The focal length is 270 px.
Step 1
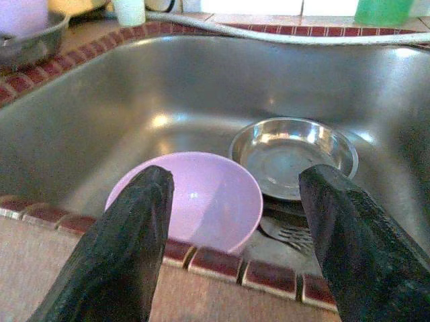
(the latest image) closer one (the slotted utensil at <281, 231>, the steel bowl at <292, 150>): slotted utensil
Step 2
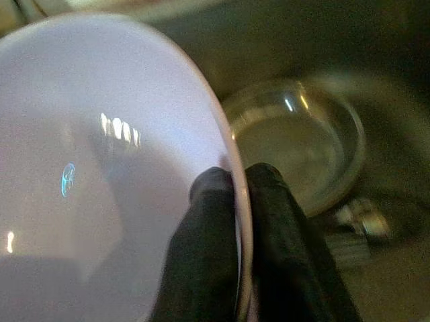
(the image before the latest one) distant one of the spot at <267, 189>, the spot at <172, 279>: spot at <267, 189>
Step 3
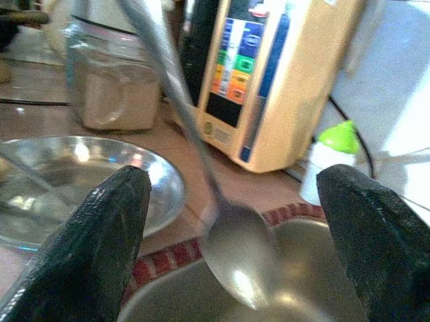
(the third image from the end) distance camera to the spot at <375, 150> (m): 0.35
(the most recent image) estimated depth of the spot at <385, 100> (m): 0.38
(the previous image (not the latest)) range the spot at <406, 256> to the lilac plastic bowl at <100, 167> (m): 0.22
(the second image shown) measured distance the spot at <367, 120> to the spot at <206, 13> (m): 0.18
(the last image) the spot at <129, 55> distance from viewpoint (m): 0.36
